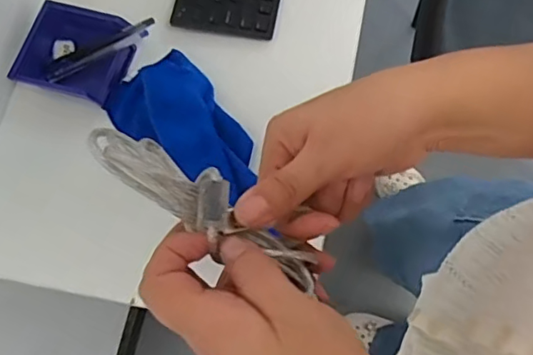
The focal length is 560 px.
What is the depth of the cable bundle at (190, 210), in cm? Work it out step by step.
Endpoints: (95, 128), (314, 290)
Physical size ~ 13.7 cm
Apparent size = sqrt((314 - 95)**2 + (290 - 128)**2) = 272 px
Distance from the camera = focal length * physical size / apparent size = 560 * 13.7 / 272 = 28.2 cm
